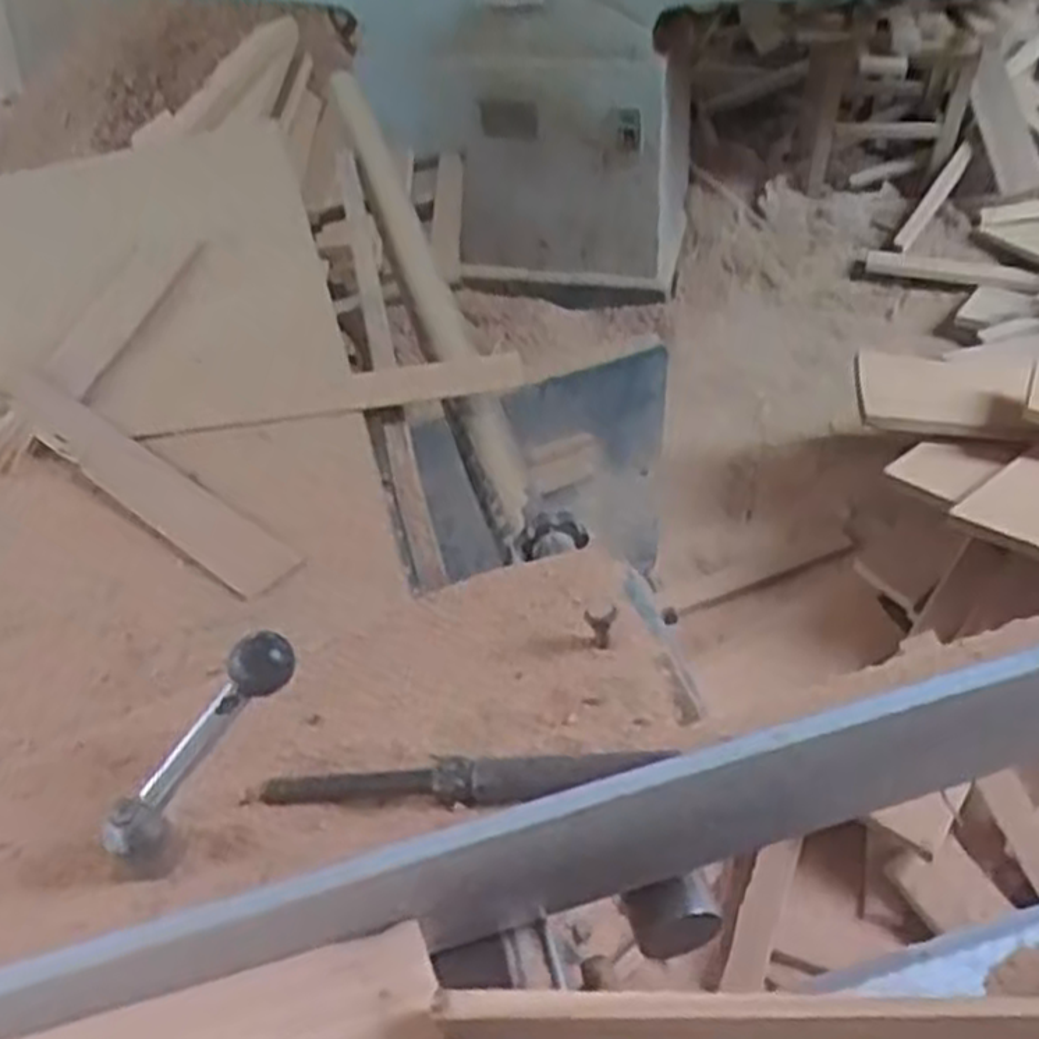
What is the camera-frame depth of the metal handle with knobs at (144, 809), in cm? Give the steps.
Edge pixels: (283, 635), (112, 855)
Physical size parallel to the image plane ≈ 13.7 cm
Size in the image = √((283 − 112)² + (855 − 635)²) = 279 px
Focal length ≈ 1040 px
Distance = focal length × physical size / size in the image = 1040 × 13.7 / 279 = 51.1 cm
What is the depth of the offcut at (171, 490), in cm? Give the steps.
Edge pixels: (15, 395), (279, 581)
Physical size parallel to the image plane ≈ 26.0 cm
Size in the image = √((279 − 15)² + (581 − 395)²) = 323 px
Distance = focal length × physical size / size in the image = 1040 × 26.0 / 323 = 83.7 cm
